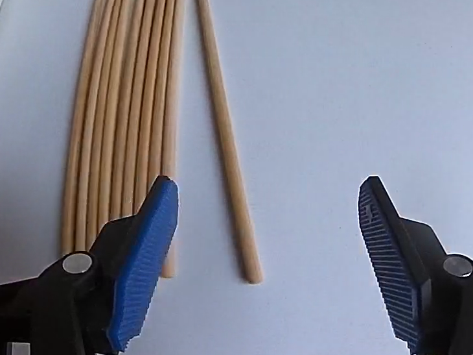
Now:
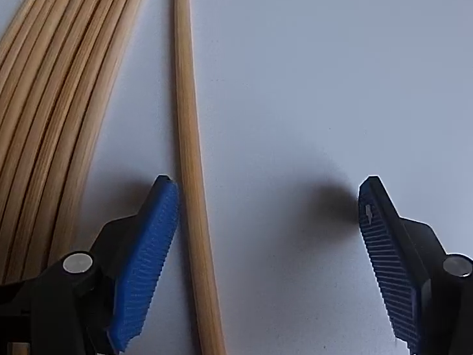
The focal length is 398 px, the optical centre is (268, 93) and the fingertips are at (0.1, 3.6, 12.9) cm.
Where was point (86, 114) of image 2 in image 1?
[163, 141]
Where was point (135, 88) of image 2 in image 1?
[188, 116]
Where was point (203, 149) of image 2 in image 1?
[240, 162]
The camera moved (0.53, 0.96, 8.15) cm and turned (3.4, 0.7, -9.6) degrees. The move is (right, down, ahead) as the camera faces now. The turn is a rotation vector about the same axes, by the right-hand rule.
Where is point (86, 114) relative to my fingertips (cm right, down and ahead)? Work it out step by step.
Same point in image 1: (163, 141)
Lens distortion: too large to triangulate
Depth ≈ 14.2 cm
Right of the camera ≈ -7.0 cm
Down from the camera ≈ 0.8 cm
From the fingertips = (right, down, depth) - fingertips = (-7.0, 0.8, 14.2) - (0.1, 3.6, 12.9) = (-7.1, -2.8, 1.3) cm
Between the fingers? no
